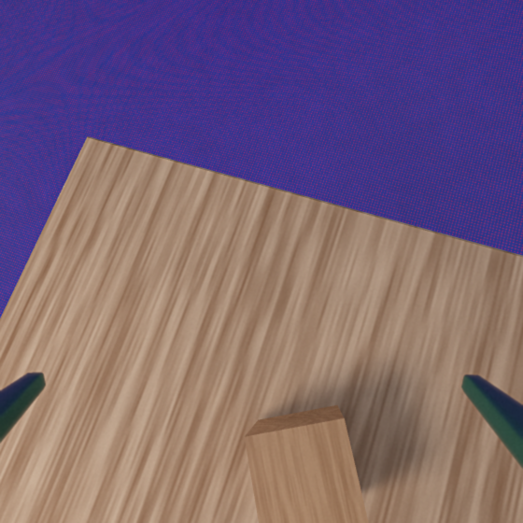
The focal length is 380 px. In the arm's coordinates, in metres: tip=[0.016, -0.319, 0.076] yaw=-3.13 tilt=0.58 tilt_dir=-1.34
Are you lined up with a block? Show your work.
Block: at (304, 469)
Where the gripper would land: (289, 364)
Offset right in the picture ~ 0.009 m
Offset up in the picture ~ -0.046 m
Picture right, in the arm's axes = (cos(yaw), sin(yaw)) = (cos(-3.13), sin(-3.13)) = (-1.000, -0.012)
Picture up, in the arm's axes = (-sin(yaw), cos(yaw)) = (0.012, -1.000)
Move = offset right * picture right + offset up * picture up = 0.009 * (-1.000, -0.012) + (-0.046) * (0.012, -1.000) = (-0.010, 0.046) m
Target = tip + move = (0.016, -0.319) + (-0.010, 0.046) = (0.006, -0.273) m
Length of the move = sqrt((-0.010)**2 + 0.046**2) = 0.047 m
Lined up (within 0.02 m)? 0.047 >= 0.02, so no
